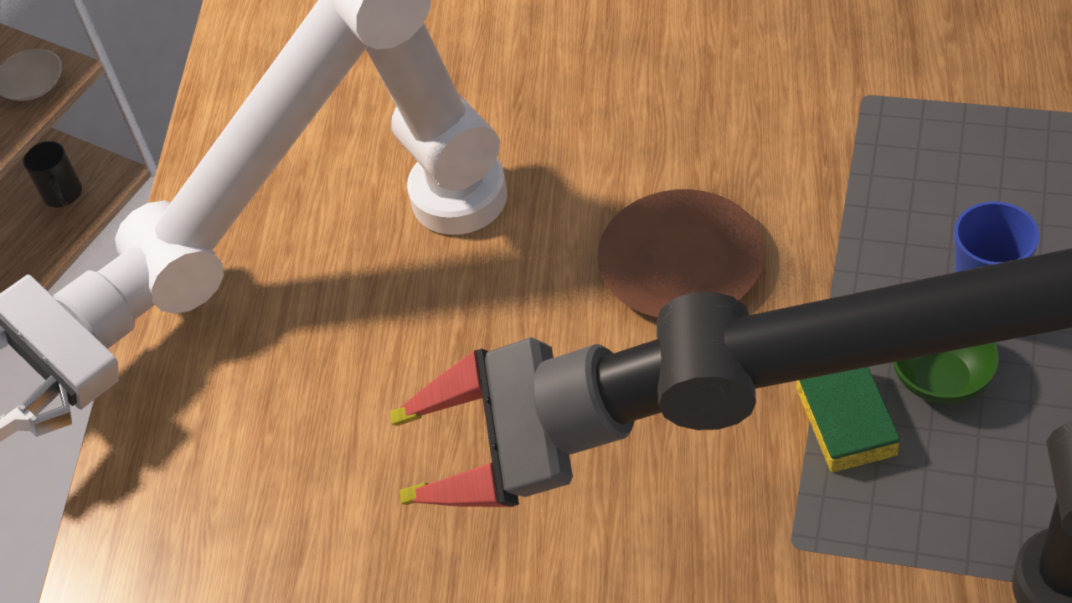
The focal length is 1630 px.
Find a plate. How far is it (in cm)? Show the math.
Position in the image: (679, 249)
Edge pixels: (599, 267), (760, 232)
Size in pixels = sqrt((760 - 599)^2 + (267 - 232)^2) = 165 px
Physical size: about 15.9 cm
Distance from the camera = focal length * physical size / size in pixels = 1630 * 15.9 / 165 = 157.1 cm
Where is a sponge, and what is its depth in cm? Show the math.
Position in the image: (848, 418)
Edge pixels: (814, 431), (883, 402)
Size in pixels = sqrt((883 - 814)^2 + (431 - 402)^2) = 75 px
Physical size: about 6.7 cm
Distance from the camera = focal length * physical size / size in pixels = 1630 * 6.7 / 75 = 145.6 cm
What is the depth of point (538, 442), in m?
1.120
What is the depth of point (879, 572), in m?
1.357
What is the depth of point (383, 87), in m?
1.772
